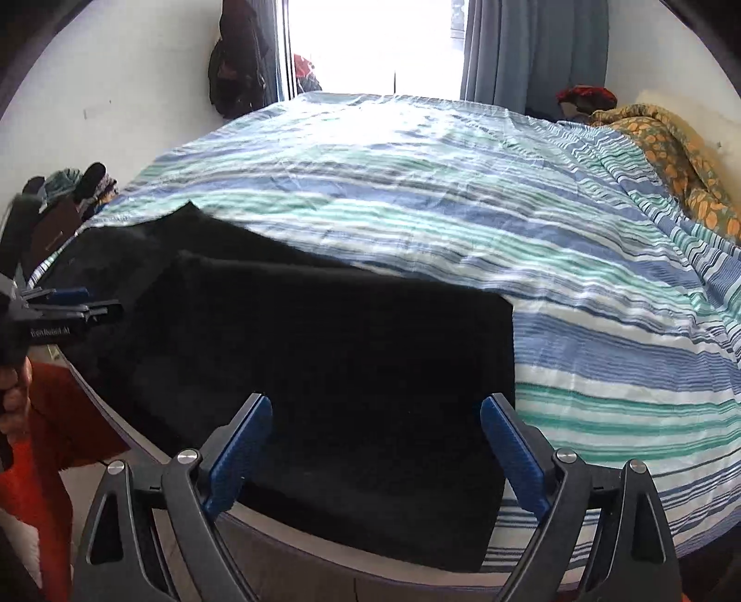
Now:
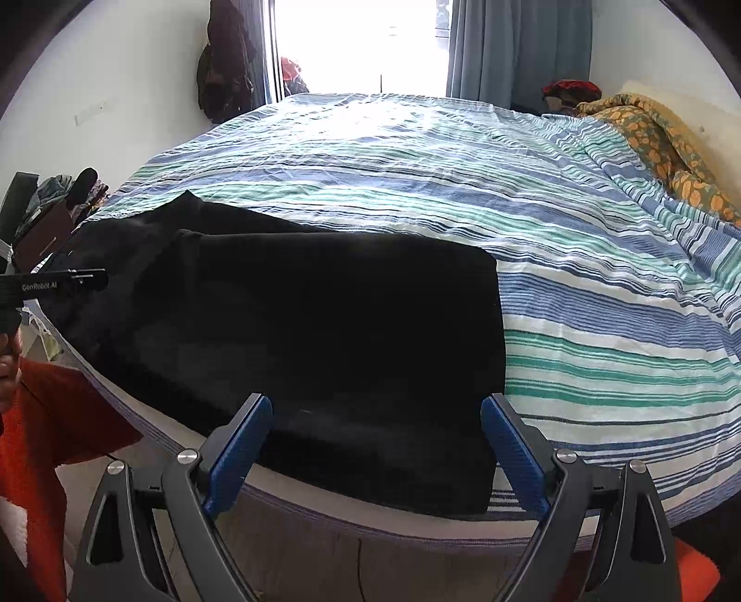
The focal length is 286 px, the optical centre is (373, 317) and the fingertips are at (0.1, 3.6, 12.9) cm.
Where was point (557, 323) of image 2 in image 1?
[570, 374]
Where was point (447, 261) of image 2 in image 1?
[458, 308]
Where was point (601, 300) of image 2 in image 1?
[616, 343]
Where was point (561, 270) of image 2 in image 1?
[578, 310]
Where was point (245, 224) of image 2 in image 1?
[247, 247]
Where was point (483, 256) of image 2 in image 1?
[497, 302]
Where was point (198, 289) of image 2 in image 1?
[198, 318]
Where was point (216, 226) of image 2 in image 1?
[218, 248]
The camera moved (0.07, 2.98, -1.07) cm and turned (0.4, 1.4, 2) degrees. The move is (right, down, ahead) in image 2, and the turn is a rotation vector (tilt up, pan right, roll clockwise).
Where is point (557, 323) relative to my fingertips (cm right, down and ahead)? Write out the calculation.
In image 1: (570, 374)
Lens distortion: too large to triangulate
Depth ~ 17.0 cm
Right of the camera ~ 12.8 cm
Down from the camera ~ 0.4 cm
From the fingertips = (right, down, depth) - fingertips = (12.8, 0.4, 17.0) - (0.1, 3.6, 12.9) = (12.7, -3.2, 4.1) cm
Between the fingers? no
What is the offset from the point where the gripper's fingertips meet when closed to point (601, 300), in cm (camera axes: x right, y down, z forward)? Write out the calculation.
In image 1: (616, 343)
Lens distortion: too large to triangulate
Depth ~ 18.8 cm
Right of the camera ~ 19.6 cm
Down from the camera ~ -1.5 cm
From the fingertips = (right, down, depth) - fingertips = (19.6, -1.5, 18.8) - (0.1, 3.6, 12.9) = (19.5, -5.1, 5.9) cm
Between the fingers? no
